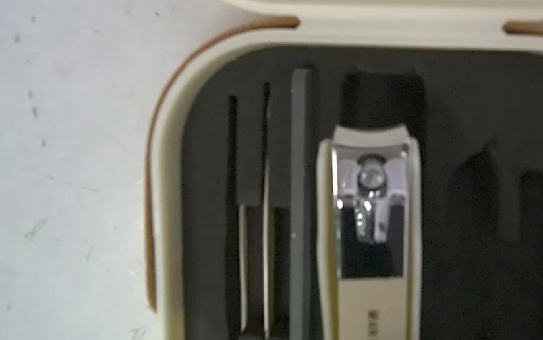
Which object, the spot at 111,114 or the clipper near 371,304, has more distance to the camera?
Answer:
The more distant is the spot at 111,114.
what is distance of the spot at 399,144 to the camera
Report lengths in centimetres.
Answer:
8.0cm from the camera.
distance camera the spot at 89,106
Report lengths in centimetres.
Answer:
12.8cm, roughly.
